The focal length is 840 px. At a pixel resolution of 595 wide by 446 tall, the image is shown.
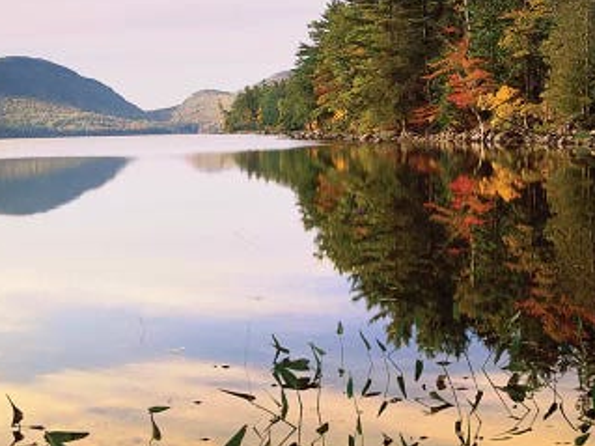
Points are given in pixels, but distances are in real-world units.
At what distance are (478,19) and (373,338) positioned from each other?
60.3 meters

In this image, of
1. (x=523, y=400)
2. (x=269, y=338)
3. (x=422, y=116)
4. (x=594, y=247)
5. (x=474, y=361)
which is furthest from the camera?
(x=422, y=116)

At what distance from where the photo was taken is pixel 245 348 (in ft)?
34.6

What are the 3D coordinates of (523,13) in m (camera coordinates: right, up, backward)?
(16.93, 15.68, -60.44)

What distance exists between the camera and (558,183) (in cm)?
2865

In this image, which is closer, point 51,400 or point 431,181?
point 51,400

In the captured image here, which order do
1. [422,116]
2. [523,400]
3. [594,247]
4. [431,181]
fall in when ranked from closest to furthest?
[523,400]
[594,247]
[431,181]
[422,116]

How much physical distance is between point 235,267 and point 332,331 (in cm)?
577

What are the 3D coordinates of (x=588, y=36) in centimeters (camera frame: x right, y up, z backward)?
(1956, 1252, -5371)

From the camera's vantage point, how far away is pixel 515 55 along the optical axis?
202 feet

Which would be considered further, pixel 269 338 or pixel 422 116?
pixel 422 116

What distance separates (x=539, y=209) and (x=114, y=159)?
48.2 m

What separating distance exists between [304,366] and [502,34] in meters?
62.0

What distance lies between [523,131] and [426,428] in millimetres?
58003

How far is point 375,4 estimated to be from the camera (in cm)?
7671

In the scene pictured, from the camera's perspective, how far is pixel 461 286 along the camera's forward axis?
1333cm

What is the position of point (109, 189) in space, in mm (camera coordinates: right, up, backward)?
(-7899, 1503, -37069)

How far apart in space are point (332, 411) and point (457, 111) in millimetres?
64847

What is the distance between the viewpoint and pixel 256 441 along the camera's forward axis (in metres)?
7.17

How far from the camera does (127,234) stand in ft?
73.2

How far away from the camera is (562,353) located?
9.23 meters

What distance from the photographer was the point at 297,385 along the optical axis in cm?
647

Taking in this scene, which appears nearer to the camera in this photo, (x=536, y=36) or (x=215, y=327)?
(x=215, y=327)
